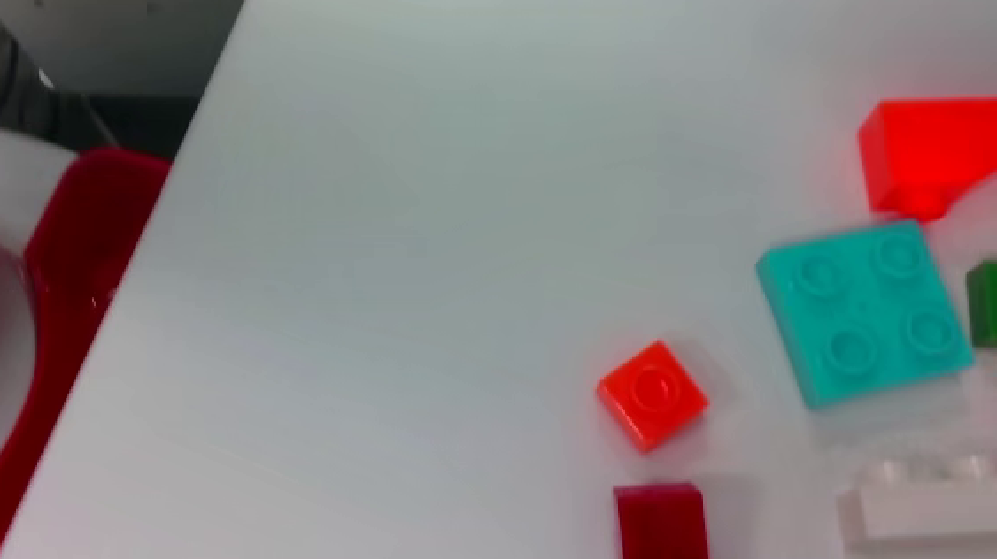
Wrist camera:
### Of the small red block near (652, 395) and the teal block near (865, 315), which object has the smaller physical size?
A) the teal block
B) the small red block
B) the small red block

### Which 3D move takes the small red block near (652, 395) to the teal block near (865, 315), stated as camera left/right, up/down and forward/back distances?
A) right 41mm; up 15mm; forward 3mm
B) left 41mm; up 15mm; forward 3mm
A) right 41mm; up 15mm; forward 3mm

